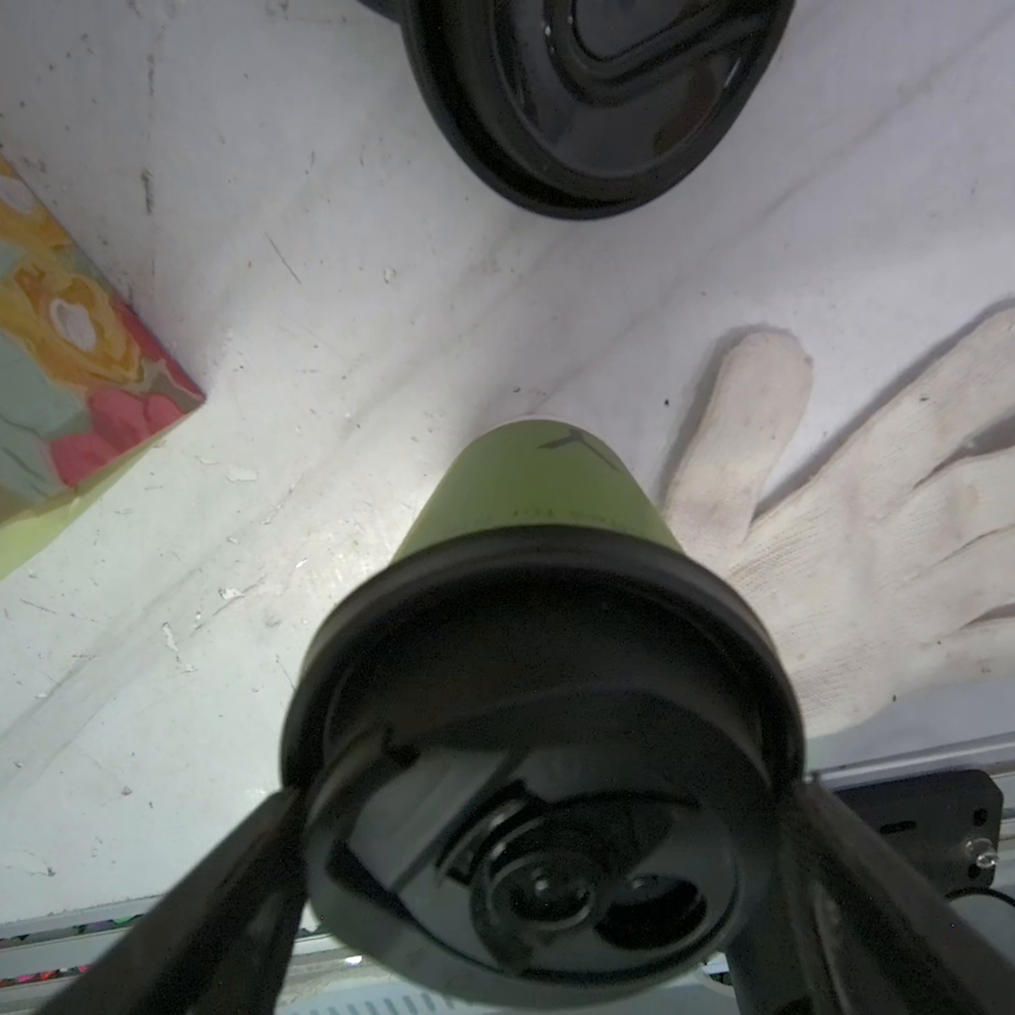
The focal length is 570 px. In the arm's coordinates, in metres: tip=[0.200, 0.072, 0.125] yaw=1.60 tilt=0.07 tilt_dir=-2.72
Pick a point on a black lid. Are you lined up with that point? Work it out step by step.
Black lid: at (581, 96)
Where the gripper would land: (543, 509)
Error right in the image ≈ 0.008 m
Error up in the image ≈ 0.108 m
Image right, in the arm's axes = (cos(yaw), sin(yaw)) = (cos(1.60), sin(1.60)) = (-0.029, 1.000)
Image up, in the arm's axes = (-sin(yaw), cos(yaw)) = (-1.000, -0.029)
Move = error right · image right + error up · image up = 0.008 · (-0.029, 1.000) + 0.108 · (-1.000, -0.029) = (-0.108, 0.005) m
Goal = tip + move = (0.200, 0.072) + (-0.108, 0.005) = (0.092, 0.077) m
Distance to move = √((-0.108)² + 0.005²) = 0.108 m
Lined up (within 0.02 m)? 0.108 ≥ 0.02, so no
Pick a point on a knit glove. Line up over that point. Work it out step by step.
Knit glove: at (902, 544)
Where the gripper would land: (543, 509)
Error right in the image ≈ 0.124 m
Error up in the image ≈ -0.010 m
Image right, in the arm's axes = (cos(yaw), sin(yaw)) = (cos(1.60), sin(1.60)) = (-0.029, 1.000)
Image up, in the arm's axes = (-sin(yaw), cos(yaw)) = (-1.000, -0.029)
Move = error right · image right + error up · image up = 0.124 · (-0.029, 1.000) + (-0.010) · (-1.000, -0.029) = (0.006, 0.124) m
Goal = tip + move = (0.200, 0.072) + (0.006, 0.124) = (0.206, 0.196) m
Distance to move = √(0.006² + 0.124²) = 0.124 m
Lined up already (within 0.02 m)? 0.124 ≥ 0.02, so no
